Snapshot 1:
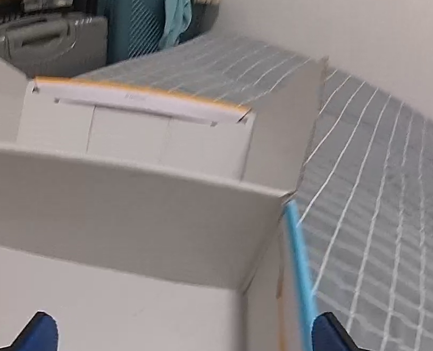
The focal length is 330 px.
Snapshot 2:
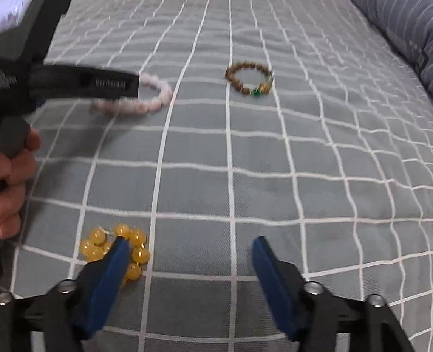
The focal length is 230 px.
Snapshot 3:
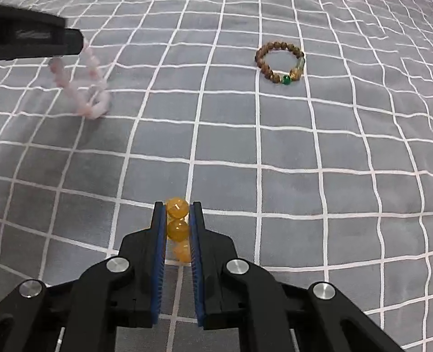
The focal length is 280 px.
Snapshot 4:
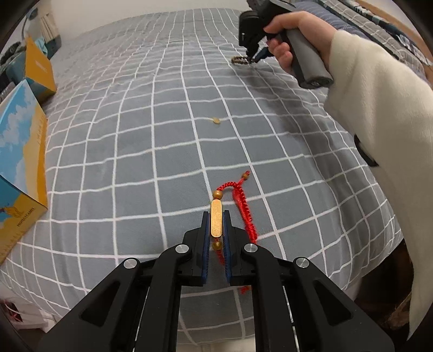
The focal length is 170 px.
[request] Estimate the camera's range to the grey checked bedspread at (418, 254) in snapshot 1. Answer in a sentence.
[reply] The scene depth at the grey checked bedspread at (418, 254) in snapshot 1 is 43.2 cm.
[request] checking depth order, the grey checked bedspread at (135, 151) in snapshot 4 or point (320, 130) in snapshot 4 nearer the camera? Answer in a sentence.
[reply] The nearer to the camera, of the grey checked bedspread at (135, 151) in snapshot 4 and point (320, 130) in snapshot 4, is the grey checked bedspread at (135, 151) in snapshot 4.
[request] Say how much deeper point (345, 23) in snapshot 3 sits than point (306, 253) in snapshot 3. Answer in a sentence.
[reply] Point (345, 23) in snapshot 3 sits deeper in the scene than point (306, 253) in snapshot 3, by 14.1 cm.
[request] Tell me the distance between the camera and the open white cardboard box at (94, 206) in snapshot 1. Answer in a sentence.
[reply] The open white cardboard box at (94, 206) in snapshot 1 sits 24.6 cm from the camera.
